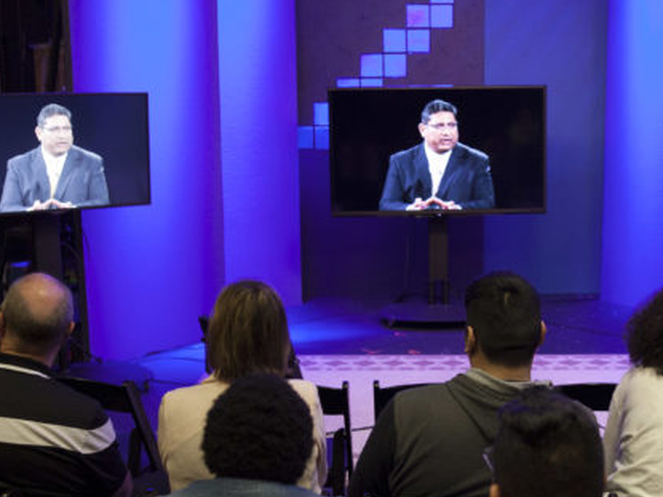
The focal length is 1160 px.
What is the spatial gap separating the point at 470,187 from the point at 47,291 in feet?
16.2

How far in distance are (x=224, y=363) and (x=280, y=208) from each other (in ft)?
16.7

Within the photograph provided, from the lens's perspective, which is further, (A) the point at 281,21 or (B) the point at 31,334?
(A) the point at 281,21

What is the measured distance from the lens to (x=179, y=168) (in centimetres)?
757

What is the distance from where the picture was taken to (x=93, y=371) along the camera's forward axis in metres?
6.85

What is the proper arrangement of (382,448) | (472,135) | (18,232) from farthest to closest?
1. (18,232)
2. (472,135)
3. (382,448)

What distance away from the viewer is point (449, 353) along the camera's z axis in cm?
730

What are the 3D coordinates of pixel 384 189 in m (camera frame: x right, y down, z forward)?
(0.36, -0.40, 7.93)

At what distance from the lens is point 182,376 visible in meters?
6.99

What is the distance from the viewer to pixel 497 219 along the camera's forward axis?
348 inches

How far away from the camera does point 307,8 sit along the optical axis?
28.6 feet

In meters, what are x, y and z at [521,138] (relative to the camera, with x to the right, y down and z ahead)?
(1.28, -0.74, 7.84)

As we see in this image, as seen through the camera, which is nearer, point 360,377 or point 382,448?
point 382,448

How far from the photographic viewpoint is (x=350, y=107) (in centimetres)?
786

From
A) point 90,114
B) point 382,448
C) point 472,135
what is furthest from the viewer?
point 472,135

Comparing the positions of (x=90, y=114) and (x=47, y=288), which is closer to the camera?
(x=47, y=288)

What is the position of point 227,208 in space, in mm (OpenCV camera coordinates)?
(-686, -262, 8006)

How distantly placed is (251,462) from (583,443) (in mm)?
591

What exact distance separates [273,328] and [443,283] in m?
5.03

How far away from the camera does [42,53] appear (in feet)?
31.2

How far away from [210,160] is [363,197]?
104 cm

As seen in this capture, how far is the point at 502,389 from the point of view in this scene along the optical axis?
284 cm

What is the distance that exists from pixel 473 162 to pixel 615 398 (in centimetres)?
489
